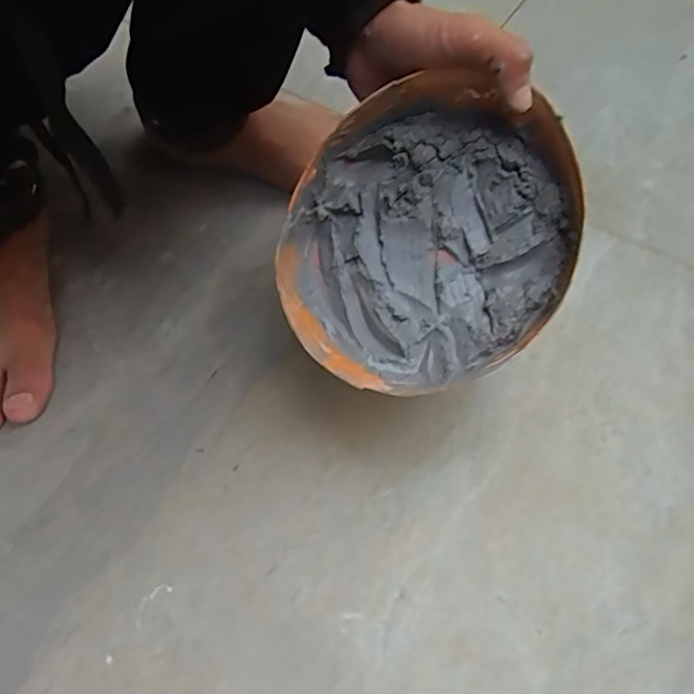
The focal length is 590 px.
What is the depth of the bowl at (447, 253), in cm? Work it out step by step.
Opposite edges: (424, 70), (424, 394)
Actual span: about 20.4 cm
Span in the image = 394 - 70 = 324 px
Depth = focal length * actual span / span in the image = 590 * 20.4 / 324 = 37.1 cm
